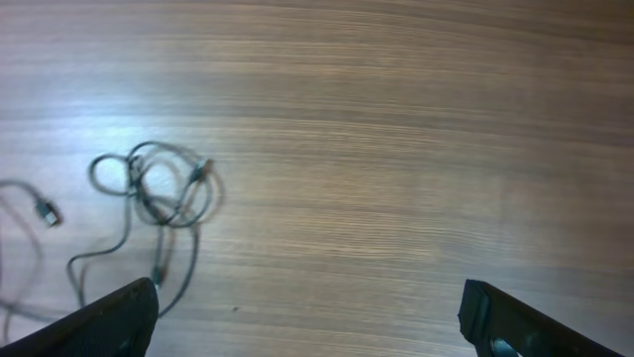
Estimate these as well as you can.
range to the small plug at <47, 211> (centimeters):
36.5
sideways move to the small plug at <47, 211> (centimeters; use signs: + is right):
-30.8
